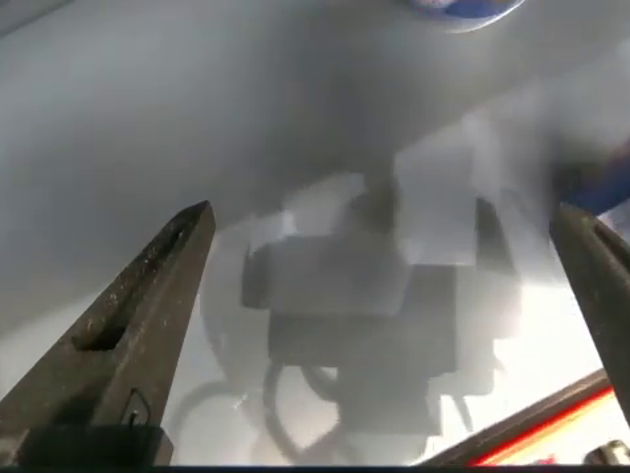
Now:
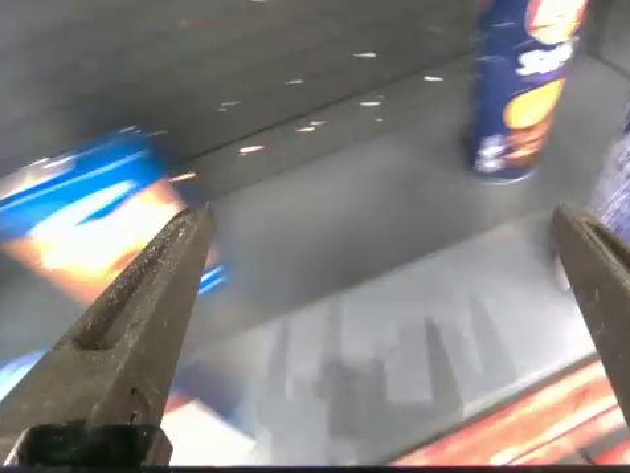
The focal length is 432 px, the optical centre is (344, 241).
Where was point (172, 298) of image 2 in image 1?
on the gripper
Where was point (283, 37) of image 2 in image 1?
out of view
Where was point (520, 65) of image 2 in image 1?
out of view
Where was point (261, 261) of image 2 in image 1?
out of view
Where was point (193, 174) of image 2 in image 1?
out of view
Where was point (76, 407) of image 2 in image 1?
on the gripper
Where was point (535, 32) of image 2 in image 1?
out of view
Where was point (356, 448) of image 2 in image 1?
out of view
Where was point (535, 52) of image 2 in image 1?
out of view
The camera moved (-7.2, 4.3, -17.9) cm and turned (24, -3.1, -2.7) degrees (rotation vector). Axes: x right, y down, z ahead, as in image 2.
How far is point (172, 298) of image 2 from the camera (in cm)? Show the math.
Match in image 1: it moves with the camera, so can't triangulate
Estimated depth ≈ 9.2 cm
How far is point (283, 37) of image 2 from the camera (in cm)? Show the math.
Match in image 1: out of view, so can't triangulate
Estimated depth ≈ 30.3 cm
